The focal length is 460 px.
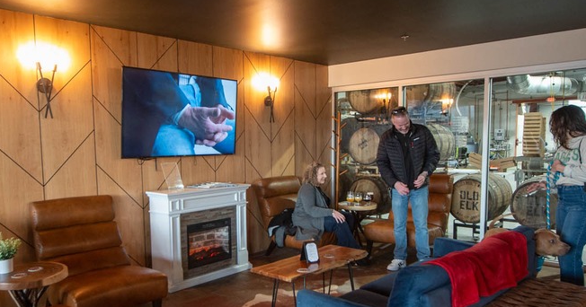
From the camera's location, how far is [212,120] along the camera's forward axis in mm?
5175

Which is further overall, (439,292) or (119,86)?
(119,86)

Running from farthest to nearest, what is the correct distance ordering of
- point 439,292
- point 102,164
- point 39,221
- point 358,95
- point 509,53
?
1. point 358,95
2. point 509,53
3. point 102,164
4. point 39,221
5. point 439,292

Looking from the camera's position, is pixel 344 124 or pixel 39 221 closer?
pixel 39 221

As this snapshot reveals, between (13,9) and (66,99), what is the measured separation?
32.0 inches

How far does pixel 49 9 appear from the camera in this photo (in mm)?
3605

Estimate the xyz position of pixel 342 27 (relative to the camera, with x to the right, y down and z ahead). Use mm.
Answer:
(460, -1211, 4603)

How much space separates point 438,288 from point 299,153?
4327mm

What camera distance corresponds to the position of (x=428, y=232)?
5.02 m

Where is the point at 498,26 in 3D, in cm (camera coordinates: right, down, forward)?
(199, -124, 483)

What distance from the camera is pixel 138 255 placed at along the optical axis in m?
4.52

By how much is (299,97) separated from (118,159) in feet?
9.55

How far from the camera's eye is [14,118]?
3652 millimetres

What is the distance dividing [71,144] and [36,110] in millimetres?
410

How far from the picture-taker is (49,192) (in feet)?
12.7

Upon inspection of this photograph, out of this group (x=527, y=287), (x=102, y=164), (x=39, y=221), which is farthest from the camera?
(x=102, y=164)

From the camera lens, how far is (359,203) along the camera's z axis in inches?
237

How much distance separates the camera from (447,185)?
5.70 meters

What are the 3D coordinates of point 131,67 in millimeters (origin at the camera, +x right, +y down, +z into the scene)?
(-1576, -828, 4387)

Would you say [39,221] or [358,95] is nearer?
[39,221]

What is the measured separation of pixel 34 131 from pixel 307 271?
2580 millimetres

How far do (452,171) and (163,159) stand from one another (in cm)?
368

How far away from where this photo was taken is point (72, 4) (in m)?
3.51
